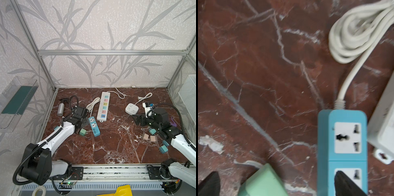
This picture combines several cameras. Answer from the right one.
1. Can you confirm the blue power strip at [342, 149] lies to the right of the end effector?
yes
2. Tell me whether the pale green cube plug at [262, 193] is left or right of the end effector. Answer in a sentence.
Relative to the gripper, the pale green cube plug at [262, 193] is on the left.
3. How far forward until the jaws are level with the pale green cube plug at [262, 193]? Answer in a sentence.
Projected onto the approach axis, the distance from the fingertips to the pale green cube plug at [262, 193] comes to 3.4 cm.
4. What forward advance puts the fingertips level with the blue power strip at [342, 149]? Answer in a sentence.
Projected onto the approach axis, the distance from the fingertips to the blue power strip at [342, 149] comes to 5.8 cm.
